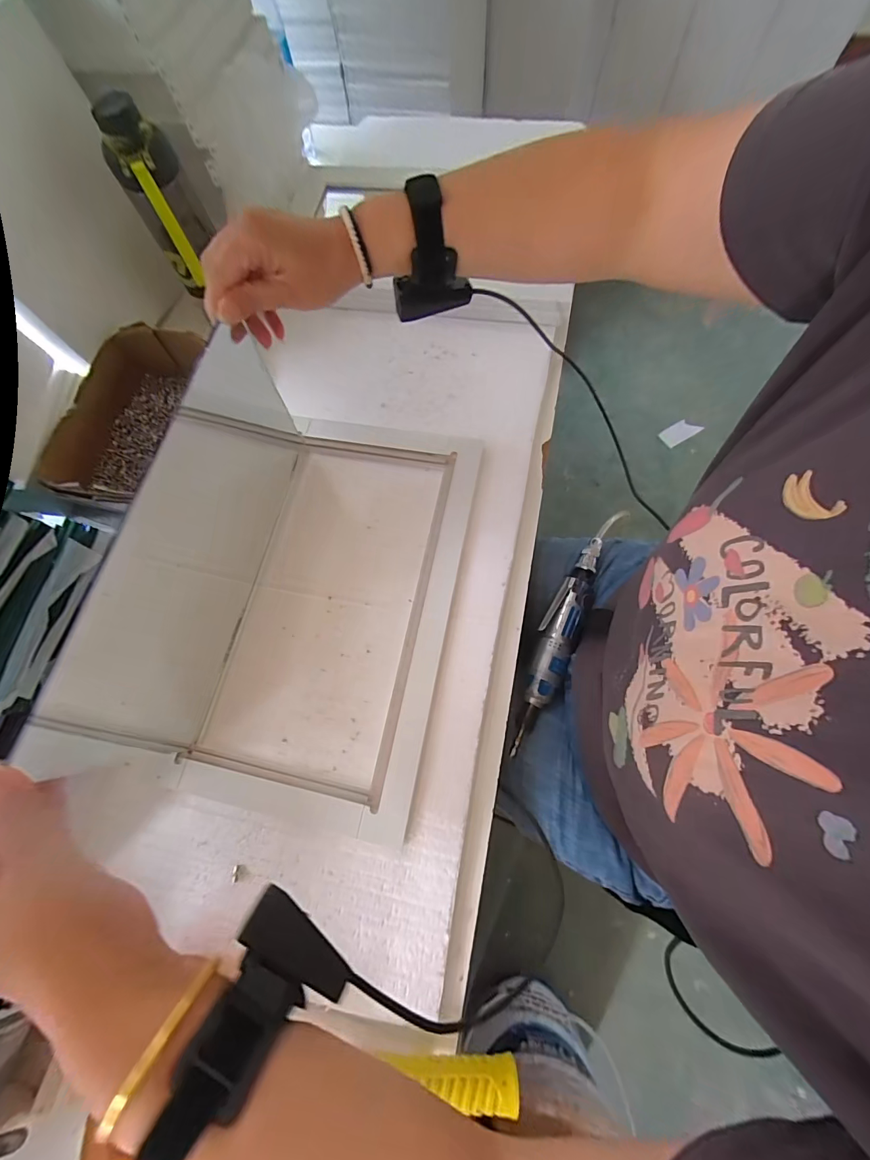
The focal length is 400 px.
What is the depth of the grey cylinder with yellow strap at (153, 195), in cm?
47.9
